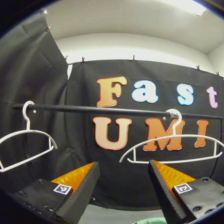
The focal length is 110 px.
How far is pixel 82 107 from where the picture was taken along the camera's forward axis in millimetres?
230

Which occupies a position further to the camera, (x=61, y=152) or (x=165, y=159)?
(x=61, y=152)

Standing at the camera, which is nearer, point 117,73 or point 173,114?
point 173,114

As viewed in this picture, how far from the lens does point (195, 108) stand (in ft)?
2.339

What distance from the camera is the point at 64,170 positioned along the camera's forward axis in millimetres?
699

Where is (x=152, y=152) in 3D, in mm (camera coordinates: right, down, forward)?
(288, 333, 654)

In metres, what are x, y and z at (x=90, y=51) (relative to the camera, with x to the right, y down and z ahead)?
(-0.333, -0.953, 1.224)

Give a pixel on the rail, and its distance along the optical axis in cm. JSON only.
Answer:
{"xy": [117, 110], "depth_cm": 23.5}

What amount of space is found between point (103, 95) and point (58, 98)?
0.429 metres

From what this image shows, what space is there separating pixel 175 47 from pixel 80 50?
1.611 metres

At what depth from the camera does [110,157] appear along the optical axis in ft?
2.353

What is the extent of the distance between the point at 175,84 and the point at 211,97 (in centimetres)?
47.0

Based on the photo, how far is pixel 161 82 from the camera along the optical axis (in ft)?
2.719

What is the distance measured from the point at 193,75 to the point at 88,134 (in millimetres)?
1258

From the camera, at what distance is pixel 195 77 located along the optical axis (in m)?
0.799

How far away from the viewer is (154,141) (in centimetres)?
66.7

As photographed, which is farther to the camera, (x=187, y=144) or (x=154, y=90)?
(x=154, y=90)

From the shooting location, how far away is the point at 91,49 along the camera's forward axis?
1246 mm
